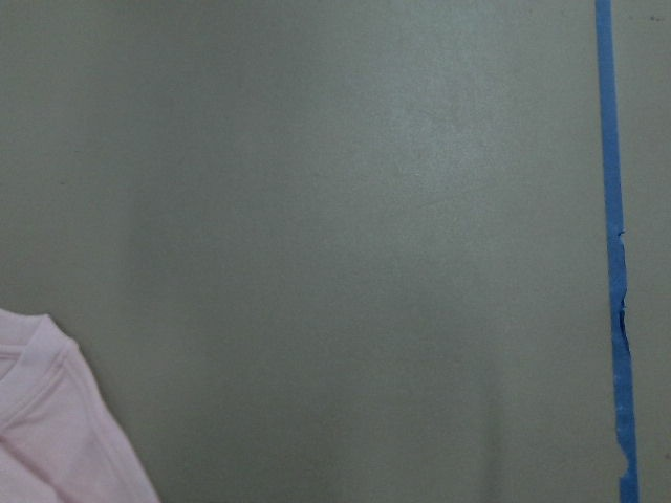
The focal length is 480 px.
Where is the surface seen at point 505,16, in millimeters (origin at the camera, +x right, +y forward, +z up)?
(110, 315, 152)

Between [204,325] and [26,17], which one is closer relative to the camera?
[204,325]

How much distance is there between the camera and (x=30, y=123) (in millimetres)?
300

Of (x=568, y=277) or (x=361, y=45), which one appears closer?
(x=568, y=277)

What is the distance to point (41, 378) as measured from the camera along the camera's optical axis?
0.265m

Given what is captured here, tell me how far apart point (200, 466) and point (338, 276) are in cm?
12.5

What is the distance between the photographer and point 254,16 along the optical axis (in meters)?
0.316

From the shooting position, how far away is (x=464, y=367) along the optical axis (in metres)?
0.266

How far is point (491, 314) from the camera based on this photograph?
27.2 cm

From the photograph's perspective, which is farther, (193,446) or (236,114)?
(236,114)

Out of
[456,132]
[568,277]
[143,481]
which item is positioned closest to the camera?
[143,481]

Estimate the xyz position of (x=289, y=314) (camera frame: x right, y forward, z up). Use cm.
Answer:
(-2.6, 27.3, -3.7)

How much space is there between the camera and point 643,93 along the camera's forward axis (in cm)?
30.3

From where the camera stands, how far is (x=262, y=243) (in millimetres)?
282

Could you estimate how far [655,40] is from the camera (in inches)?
12.24

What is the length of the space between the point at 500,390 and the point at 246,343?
0.463 feet

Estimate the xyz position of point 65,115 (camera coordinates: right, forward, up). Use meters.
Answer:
(-0.169, 0.301, 0.083)

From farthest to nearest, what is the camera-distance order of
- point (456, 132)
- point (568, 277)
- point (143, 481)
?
1. point (456, 132)
2. point (568, 277)
3. point (143, 481)

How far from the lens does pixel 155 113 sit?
30.1 cm

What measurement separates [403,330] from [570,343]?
93 millimetres

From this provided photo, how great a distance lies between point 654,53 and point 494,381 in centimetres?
23.4

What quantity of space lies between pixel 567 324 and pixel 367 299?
0.113 meters

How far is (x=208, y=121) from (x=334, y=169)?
0.278 ft
